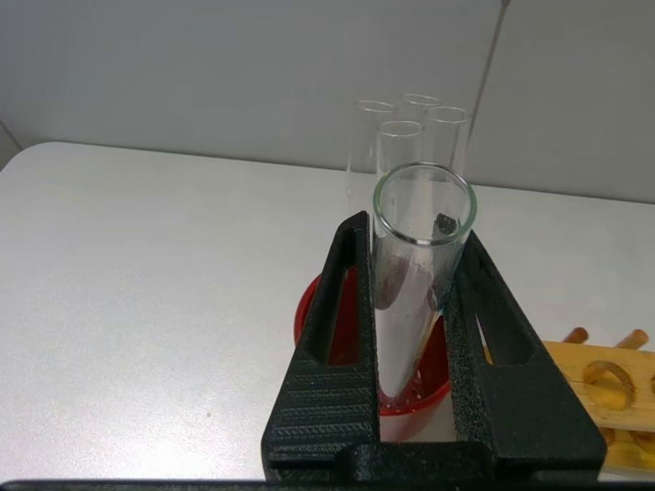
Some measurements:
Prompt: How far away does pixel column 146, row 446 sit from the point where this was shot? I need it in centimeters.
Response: Roughly 26.6 centimeters.

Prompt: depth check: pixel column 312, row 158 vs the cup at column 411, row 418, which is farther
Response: Pixel column 312, row 158.

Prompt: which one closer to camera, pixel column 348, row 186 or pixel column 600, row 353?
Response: Pixel column 600, row 353.

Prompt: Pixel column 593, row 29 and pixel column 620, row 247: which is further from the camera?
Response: Pixel column 620, row 247.

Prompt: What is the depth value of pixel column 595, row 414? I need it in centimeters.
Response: Roughly 18.0 centimeters.

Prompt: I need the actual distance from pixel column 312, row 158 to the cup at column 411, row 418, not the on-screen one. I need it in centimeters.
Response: Roughly 26.1 centimeters.

